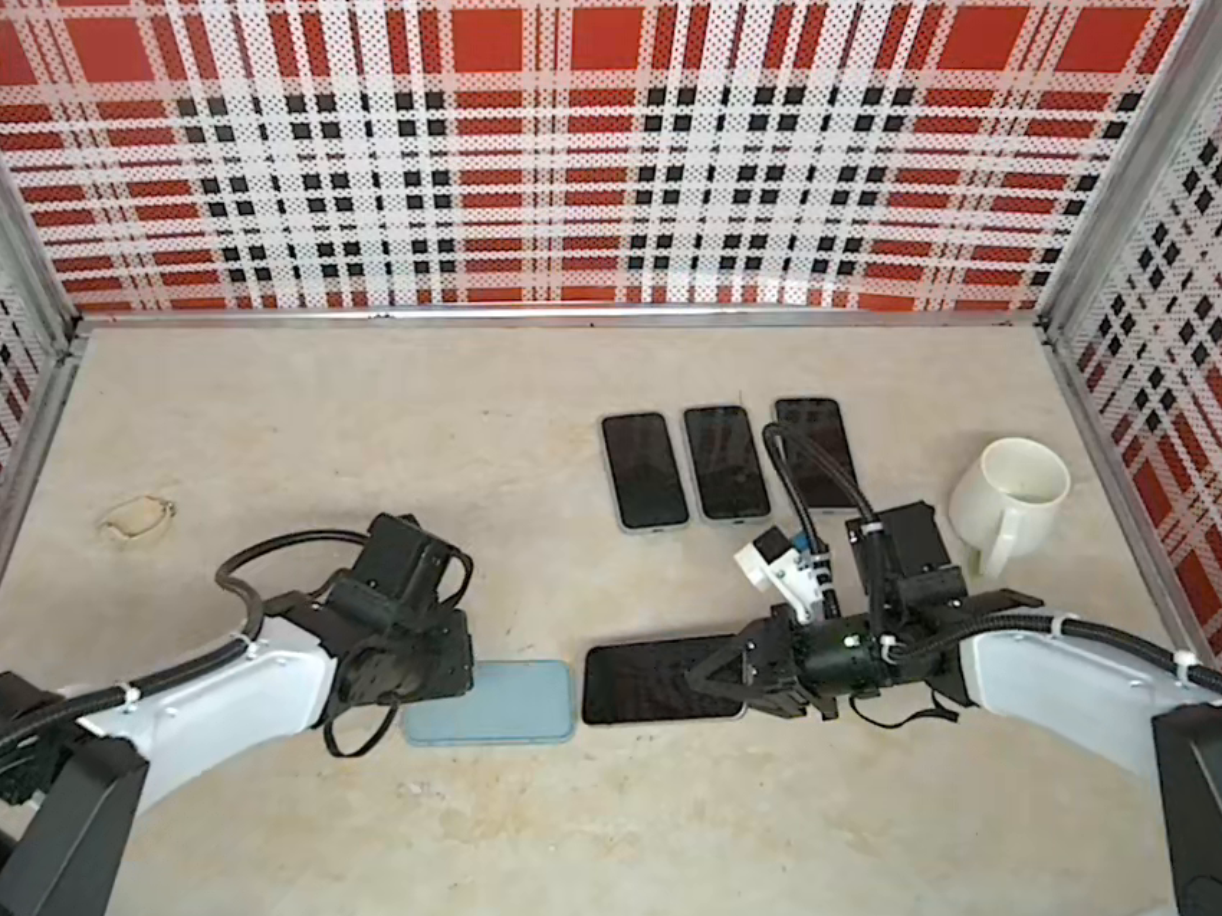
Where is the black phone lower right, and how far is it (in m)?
(731, 483), 1.067 m
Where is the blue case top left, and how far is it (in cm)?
(649, 493), 107.1 cm
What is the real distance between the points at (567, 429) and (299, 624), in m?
0.521
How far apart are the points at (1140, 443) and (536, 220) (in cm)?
69.7
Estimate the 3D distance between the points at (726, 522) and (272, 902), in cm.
53.4
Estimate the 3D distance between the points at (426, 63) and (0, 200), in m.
0.470
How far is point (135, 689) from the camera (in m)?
0.504
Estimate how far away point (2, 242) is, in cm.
113.2
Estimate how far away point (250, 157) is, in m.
1.113
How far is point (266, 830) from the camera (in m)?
0.869
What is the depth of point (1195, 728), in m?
0.474
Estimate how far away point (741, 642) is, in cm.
82.7
